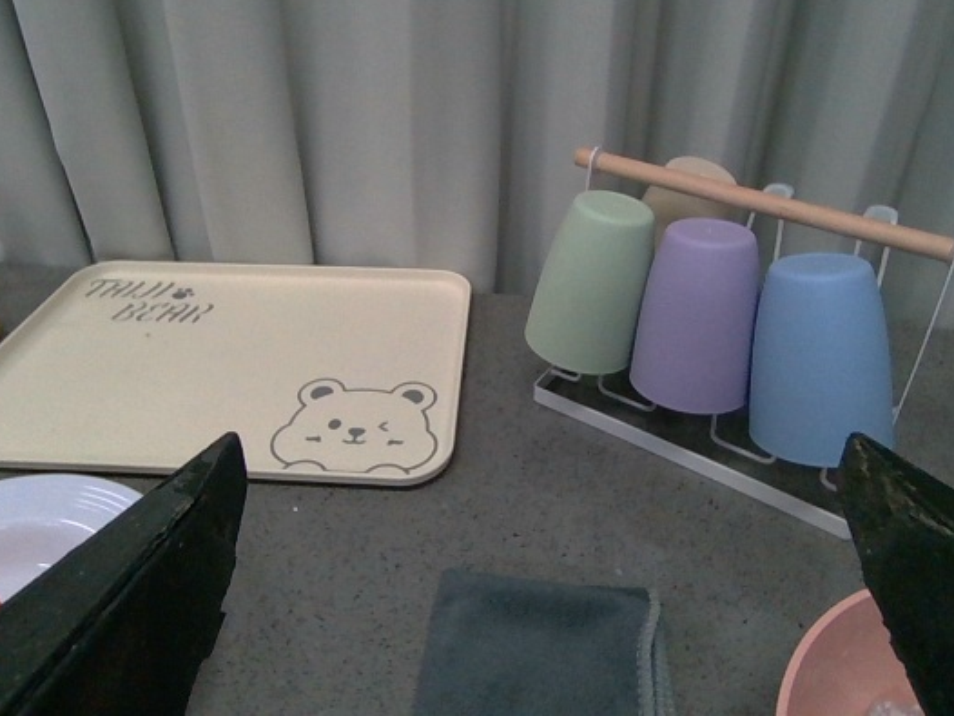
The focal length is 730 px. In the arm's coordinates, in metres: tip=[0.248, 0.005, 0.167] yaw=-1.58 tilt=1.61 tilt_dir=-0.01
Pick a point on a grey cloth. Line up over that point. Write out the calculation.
Grey cloth: pixel (517, 648)
Spot straight below the gripper: below the picture
Offset right in the picture ≈ 0.012 m
Offset up in the picture ≈ 0.160 m
Picture right, in the arm's axes = (cos(yaw), sin(yaw)) = (cos(-1.58), sin(-1.58)) = (-0.009, -1.000)
Picture up, in the arm's axes = (-sin(yaw), cos(yaw)) = (1.000, -0.009)
Move = offset right × picture right + offset up × picture up = 0.012 × (-0.009, -1.000) + 0.160 × (1.000, -0.009) = (0.160, -0.013) m
New position = tip + move = (0.248, 0.005) + (0.160, -0.013) = (0.408, -0.008) m
Distance to move = √(0.160² + (-0.013)²) = 0.161 m
Already lined up (within 0.02 m)? 0.161 ≥ 0.02, so no
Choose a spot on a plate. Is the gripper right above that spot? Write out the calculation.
Plate: pixel (2, 530)
Spot straight below the gripper: below the picture
Offset right in the picture ≈ -0.285 m
Offset up in the picture ≈ 0.224 m
Picture right, in the arm's axes = (cos(yaw), sin(yaw)) = (cos(-1.58), sin(-1.58)) = (-0.009, -1.000)
Picture up, in the arm's axes = (-sin(yaw), cos(yaw)) = (1.000, -0.009)
Move = offset right × picture right + offset up × picture up = -0.285 × (-0.009, -1.000) + 0.224 × (1.000, -0.009) = (0.227, 0.283) m
New position = tip + move = (0.248, 0.005) + (0.227, 0.283) = (0.475, 0.288) m
Distance to move = √(0.227² + 0.283²) = 0.363 m
Lined up (within 0.02 m)? 0.363 ≥ 0.02, so no
